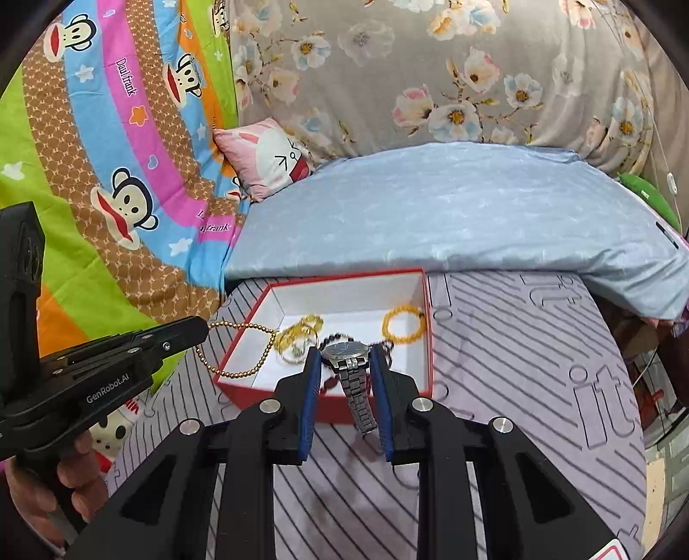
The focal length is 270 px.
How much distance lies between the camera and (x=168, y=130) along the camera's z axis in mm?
557

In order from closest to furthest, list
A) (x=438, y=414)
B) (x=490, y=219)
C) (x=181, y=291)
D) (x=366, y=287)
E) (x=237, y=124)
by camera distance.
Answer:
(x=438, y=414)
(x=366, y=287)
(x=490, y=219)
(x=181, y=291)
(x=237, y=124)

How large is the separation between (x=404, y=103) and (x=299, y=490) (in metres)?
1.18

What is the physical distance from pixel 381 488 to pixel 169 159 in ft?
2.84

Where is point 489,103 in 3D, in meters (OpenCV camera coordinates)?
(0.567, -0.736, 0.749)

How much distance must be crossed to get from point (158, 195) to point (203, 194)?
171 mm

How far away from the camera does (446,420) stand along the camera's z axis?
0.07 meters

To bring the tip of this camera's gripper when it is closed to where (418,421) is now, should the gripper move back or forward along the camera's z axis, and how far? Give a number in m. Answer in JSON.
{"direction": "back", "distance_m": 0.058}

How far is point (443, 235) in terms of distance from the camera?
443mm

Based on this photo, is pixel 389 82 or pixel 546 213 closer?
pixel 546 213

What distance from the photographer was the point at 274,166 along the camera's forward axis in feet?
3.05

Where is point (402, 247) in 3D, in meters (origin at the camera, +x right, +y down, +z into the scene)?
(0.096, -0.073, 0.444)

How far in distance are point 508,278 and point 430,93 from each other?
0.87 meters

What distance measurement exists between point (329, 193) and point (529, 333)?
677 millimetres

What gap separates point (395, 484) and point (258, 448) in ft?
0.66

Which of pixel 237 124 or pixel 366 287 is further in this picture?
pixel 237 124

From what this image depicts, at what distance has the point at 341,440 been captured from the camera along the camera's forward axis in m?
0.24

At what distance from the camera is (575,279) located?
325 mm

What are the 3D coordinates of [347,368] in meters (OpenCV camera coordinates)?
(0.001, 0.037, 0.122)

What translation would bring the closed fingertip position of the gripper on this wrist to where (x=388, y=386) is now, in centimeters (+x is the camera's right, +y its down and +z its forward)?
(1.4, -0.2, -4.0)

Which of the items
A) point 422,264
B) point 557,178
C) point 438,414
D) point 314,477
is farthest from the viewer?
point 557,178

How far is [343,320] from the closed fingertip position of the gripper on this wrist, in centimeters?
25.8

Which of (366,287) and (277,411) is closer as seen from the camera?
(277,411)

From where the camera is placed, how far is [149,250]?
18.92 inches

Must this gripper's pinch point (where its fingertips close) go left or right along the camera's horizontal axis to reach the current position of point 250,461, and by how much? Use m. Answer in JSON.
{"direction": "left", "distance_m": 0.025}

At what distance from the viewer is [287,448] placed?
0.211 ft

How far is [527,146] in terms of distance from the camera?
0.80 metres
